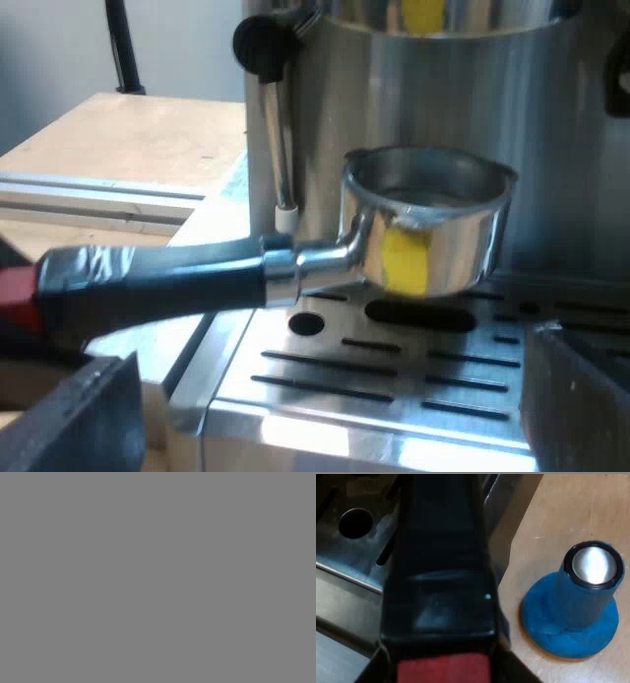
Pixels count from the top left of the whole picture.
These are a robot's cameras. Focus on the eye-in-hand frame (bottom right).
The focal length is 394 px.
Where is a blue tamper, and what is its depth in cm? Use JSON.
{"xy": [571, 603], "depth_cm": 18.2}
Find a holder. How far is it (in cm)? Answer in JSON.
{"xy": [441, 544], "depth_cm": 9.4}
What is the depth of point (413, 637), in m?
0.08
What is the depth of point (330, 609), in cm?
19.8
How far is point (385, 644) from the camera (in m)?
0.08
